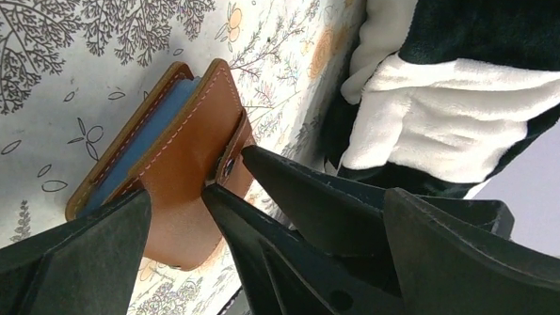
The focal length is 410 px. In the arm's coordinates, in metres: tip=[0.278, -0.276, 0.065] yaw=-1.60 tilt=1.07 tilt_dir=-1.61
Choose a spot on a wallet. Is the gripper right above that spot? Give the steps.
Wallet: at (172, 154)
Spot straight below the gripper: (187, 153)
Error right in the image ≈ -0.007 m
Error up in the image ≈ 0.007 m
Image right, in the arm's axes = (cos(yaw), sin(yaw)) = (cos(-1.60), sin(-1.60)) = (-0.029, -1.000)
Image up, in the arm's axes = (-sin(yaw), cos(yaw)) = (1.000, -0.029)
Move = error right · image right + error up · image up = -0.007 · (-0.029, -1.000) + 0.007 · (1.000, -0.029) = (0.007, 0.007) m
Goal = tip + move = (0.278, -0.276) + (0.007, 0.007) = (0.285, -0.269) m
Length of the move = √(0.007² + 0.007²) = 0.010 m
Lined up (within 0.02 m)? 0.010 < 0.02, so yes
